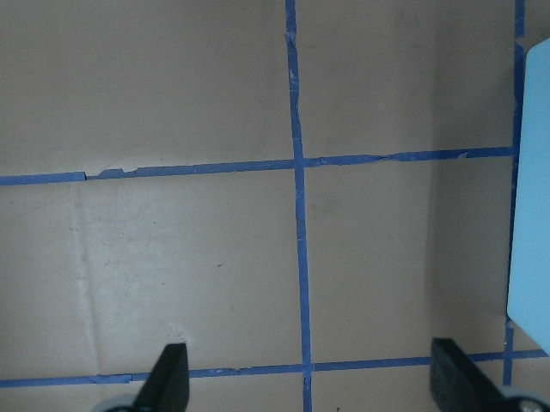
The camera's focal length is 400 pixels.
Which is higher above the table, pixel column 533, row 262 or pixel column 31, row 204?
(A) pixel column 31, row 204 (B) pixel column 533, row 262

B

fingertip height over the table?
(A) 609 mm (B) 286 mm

B

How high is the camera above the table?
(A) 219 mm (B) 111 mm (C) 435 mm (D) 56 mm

C

